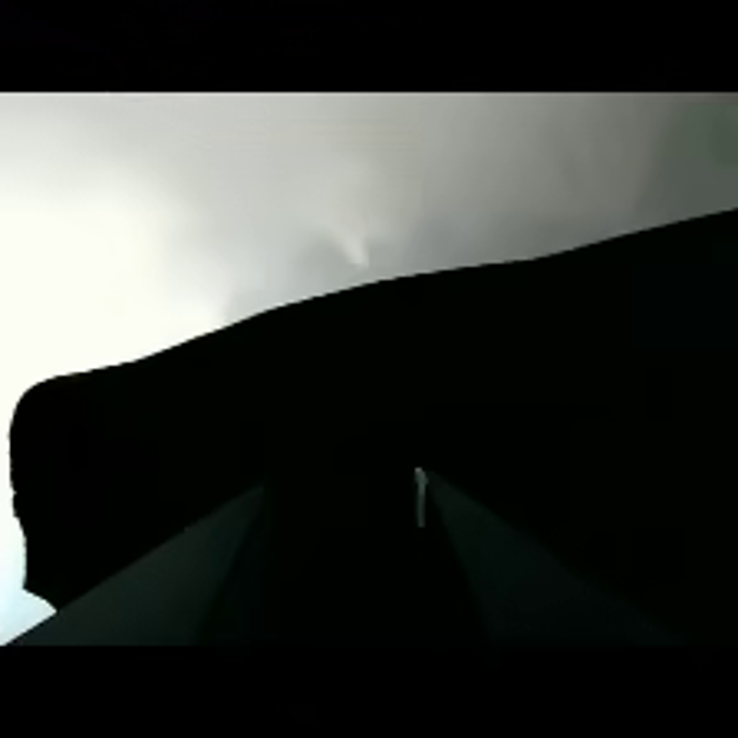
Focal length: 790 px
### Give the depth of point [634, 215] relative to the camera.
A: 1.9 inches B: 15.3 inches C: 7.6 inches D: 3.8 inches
B

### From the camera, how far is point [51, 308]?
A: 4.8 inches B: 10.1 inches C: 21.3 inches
B

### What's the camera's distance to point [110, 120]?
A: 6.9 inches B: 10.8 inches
B

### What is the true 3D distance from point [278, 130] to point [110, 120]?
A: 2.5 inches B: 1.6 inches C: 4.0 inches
A

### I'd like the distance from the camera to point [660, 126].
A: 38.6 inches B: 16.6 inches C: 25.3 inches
B

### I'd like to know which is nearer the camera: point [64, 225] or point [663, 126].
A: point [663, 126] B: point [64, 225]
B

